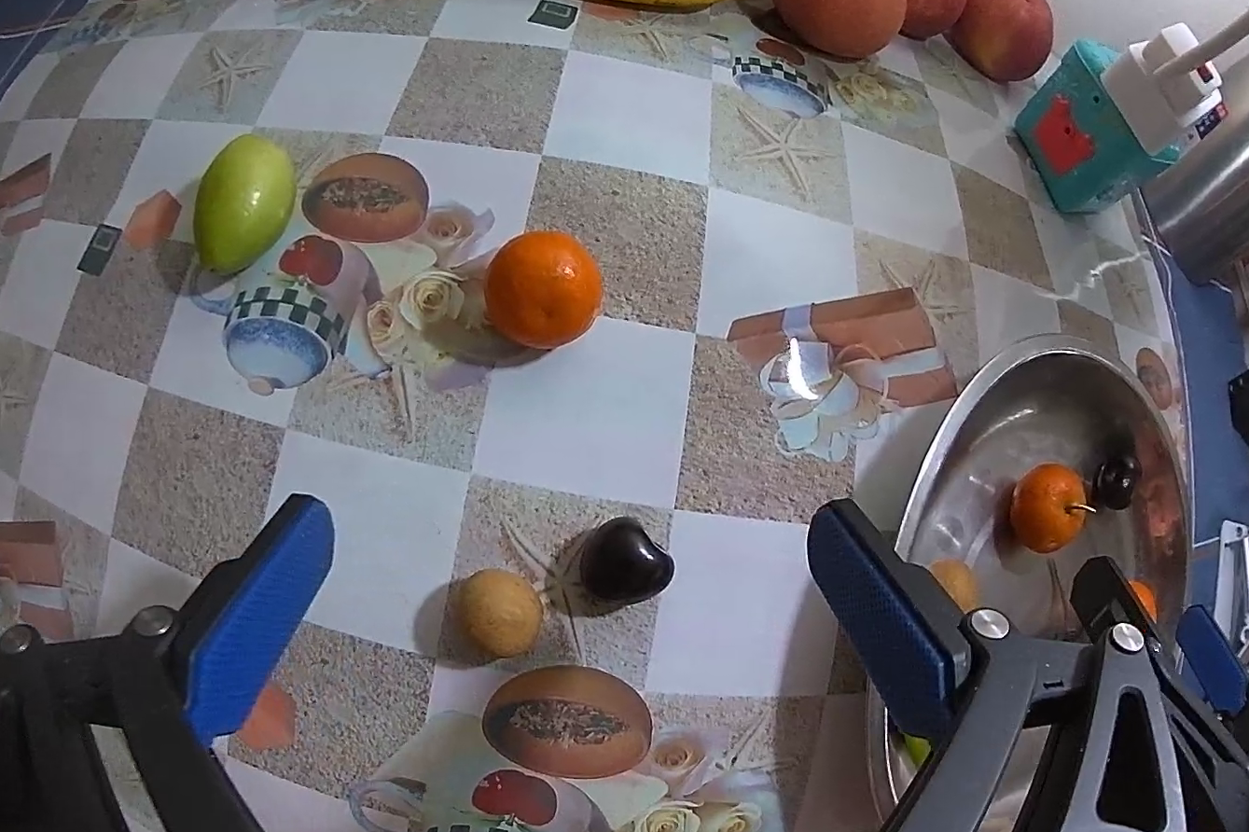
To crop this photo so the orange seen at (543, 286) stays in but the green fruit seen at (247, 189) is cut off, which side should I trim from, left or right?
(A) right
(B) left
(B)
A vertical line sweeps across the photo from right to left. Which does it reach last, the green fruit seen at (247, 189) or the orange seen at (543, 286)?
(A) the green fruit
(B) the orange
(A)
